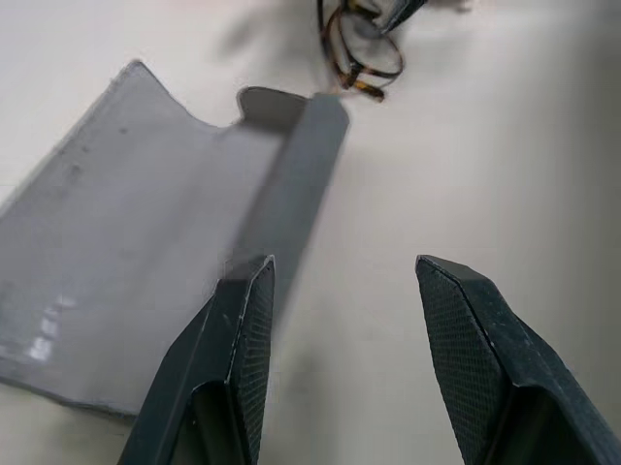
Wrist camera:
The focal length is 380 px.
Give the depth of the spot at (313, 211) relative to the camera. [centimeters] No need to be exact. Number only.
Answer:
15
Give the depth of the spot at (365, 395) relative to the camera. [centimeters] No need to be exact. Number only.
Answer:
12
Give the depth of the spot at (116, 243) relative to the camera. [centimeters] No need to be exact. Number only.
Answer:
17
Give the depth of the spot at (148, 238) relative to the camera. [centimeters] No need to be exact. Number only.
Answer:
17
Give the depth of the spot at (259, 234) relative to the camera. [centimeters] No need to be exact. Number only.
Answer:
13
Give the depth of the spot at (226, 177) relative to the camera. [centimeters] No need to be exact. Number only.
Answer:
19
